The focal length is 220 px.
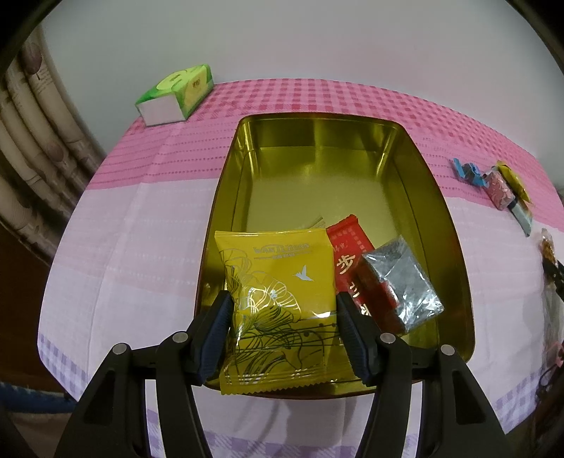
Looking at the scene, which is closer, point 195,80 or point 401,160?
point 401,160

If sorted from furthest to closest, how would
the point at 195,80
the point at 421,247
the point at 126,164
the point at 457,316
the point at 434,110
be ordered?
the point at 434,110, the point at 195,80, the point at 126,164, the point at 421,247, the point at 457,316

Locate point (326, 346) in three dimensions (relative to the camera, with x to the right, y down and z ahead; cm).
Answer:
(2.1, 5.3, 9.6)

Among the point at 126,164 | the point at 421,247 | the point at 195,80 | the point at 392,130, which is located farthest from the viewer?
the point at 195,80

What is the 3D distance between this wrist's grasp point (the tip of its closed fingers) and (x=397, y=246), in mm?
82

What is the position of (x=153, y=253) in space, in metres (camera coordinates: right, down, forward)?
(-0.125, 0.015, 0.184)

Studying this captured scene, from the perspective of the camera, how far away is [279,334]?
0.319 ft

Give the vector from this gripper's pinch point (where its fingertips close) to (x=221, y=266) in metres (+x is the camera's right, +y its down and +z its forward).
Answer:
(-0.040, -0.017, 0.008)

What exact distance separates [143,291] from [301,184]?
18.4 centimetres

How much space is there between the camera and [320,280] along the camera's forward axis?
4.30 inches

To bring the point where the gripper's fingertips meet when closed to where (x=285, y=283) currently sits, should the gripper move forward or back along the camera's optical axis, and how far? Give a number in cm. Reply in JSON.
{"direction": "back", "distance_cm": 2.2}

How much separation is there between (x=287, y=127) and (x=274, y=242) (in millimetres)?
149

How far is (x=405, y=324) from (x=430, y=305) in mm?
22

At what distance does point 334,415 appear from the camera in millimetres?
114

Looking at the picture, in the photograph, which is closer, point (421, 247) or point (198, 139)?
point (421, 247)

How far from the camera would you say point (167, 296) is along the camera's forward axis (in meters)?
0.16

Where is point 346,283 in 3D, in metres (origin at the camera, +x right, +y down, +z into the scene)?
(0.046, 0.032, 0.150)

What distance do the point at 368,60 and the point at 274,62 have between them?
0.612 ft

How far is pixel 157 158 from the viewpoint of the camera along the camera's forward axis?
0.25 meters

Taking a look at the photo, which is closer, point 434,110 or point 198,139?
point 198,139

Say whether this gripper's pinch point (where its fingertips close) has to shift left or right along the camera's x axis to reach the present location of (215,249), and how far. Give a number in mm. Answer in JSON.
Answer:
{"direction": "left", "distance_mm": 43}

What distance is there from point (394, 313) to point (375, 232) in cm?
8.7

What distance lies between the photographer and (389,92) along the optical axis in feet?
1.08

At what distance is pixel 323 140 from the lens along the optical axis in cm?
22.4

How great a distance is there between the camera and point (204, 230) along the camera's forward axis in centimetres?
19.3

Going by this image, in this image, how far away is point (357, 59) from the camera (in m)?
0.30

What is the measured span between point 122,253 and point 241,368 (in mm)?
184
